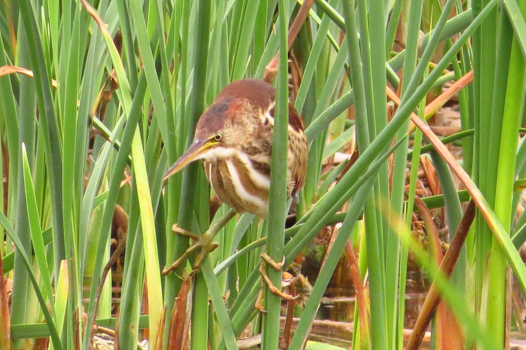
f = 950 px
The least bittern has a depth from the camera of 70.4 centimetres.
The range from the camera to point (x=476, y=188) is 62.6 centimetres.
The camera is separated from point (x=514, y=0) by 58.9 centimetres.
